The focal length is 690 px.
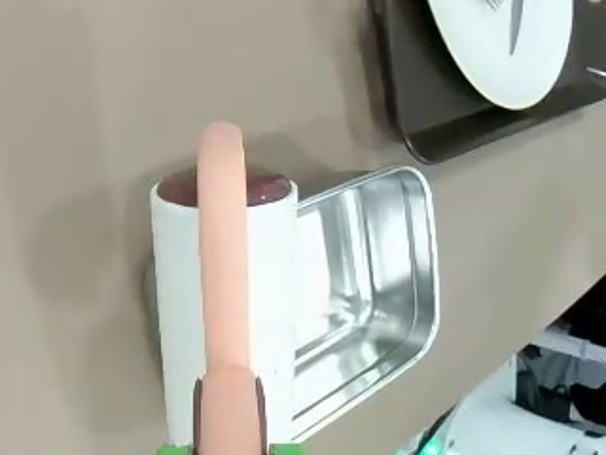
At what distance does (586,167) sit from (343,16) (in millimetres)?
413

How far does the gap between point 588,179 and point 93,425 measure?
23.68 inches

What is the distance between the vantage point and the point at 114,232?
33.0cm

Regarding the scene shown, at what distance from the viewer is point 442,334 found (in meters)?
0.547

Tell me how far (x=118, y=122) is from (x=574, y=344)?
197.6 centimetres

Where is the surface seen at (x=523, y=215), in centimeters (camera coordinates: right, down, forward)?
(20.6, -1.4, 62.3)

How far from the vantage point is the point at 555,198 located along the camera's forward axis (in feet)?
2.195

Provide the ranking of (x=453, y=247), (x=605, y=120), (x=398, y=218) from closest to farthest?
(x=398, y=218)
(x=453, y=247)
(x=605, y=120)

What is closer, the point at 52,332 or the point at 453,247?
the point at 52,332

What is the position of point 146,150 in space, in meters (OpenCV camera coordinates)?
(-0.078, -0.039, 0.339)

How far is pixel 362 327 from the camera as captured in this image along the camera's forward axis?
0.457 meters

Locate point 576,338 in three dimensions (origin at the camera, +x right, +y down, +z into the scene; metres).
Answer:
(0.872, 0.329, 2.046)

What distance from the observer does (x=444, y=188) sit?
0.525 m

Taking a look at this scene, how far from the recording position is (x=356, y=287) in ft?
1.511

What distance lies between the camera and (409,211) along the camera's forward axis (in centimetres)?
42.4

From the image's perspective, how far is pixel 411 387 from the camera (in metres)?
0.526

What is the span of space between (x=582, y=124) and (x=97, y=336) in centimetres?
57.8

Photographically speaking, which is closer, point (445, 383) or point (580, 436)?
point (445, 383)

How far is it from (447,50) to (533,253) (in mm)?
242

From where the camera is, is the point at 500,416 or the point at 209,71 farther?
the point at 500,416

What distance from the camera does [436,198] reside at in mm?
519

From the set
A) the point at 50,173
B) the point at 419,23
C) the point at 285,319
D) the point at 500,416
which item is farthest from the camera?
the point at 500,416

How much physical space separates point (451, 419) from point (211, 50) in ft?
2.085
